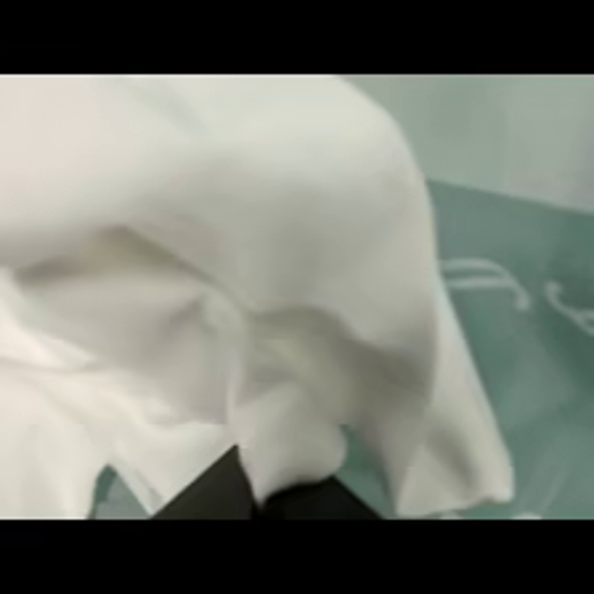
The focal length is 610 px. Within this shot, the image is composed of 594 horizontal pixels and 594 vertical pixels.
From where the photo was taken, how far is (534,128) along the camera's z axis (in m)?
0.130

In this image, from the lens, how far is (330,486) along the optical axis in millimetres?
149

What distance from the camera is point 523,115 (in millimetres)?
130

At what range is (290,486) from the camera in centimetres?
14.9

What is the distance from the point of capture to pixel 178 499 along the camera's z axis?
5.56 inches
